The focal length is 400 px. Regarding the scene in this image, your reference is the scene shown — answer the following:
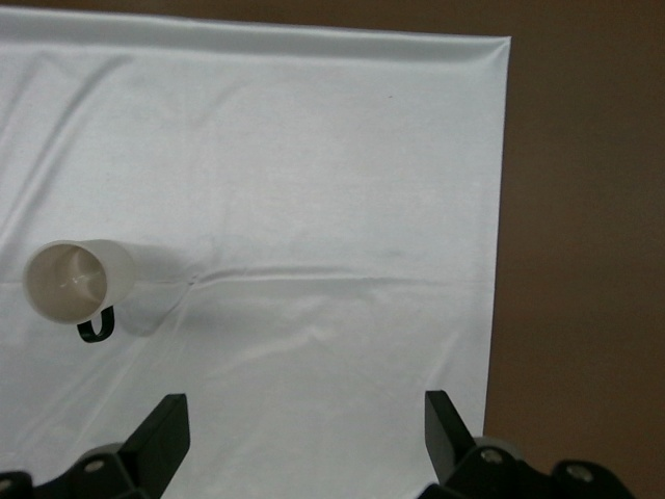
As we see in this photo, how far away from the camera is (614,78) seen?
56.0cm

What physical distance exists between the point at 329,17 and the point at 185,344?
18.89 inches

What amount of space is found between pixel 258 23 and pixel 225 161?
0.183 metres

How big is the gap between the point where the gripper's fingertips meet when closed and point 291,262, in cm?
39.2

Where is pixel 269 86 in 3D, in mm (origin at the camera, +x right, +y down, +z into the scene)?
(-86, -216, 527)

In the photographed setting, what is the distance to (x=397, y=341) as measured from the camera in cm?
57.2

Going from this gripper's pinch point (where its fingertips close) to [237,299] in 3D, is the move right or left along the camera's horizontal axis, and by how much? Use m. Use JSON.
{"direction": "left", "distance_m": 0.123}

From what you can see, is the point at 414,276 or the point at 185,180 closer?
the point at 185,180

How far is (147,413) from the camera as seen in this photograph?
0.554 metres

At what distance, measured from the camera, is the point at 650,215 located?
582 millimetres

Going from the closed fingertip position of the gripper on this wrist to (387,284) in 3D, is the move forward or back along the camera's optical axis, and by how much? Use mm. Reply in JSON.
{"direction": "forward", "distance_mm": 400}

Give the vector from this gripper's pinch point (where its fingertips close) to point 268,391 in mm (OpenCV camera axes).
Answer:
(-83, 138, 401)

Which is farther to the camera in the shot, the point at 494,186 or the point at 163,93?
the point at 494,186

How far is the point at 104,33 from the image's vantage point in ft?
1.657

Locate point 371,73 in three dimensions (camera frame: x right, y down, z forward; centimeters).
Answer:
(4.8, -23.8, 53.5)

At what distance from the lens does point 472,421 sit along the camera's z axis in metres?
0.590

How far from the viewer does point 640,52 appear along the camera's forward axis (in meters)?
0.560

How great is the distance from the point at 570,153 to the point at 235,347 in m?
0.545

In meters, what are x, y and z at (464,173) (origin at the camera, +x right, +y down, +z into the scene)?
(0.180, -0.108, 0.557)

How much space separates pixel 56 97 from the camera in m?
0.510

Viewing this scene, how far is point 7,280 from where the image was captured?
1.728 feet

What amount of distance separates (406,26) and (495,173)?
0.231 m

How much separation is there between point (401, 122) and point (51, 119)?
45.6 centimetres

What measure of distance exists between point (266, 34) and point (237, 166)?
0.174m
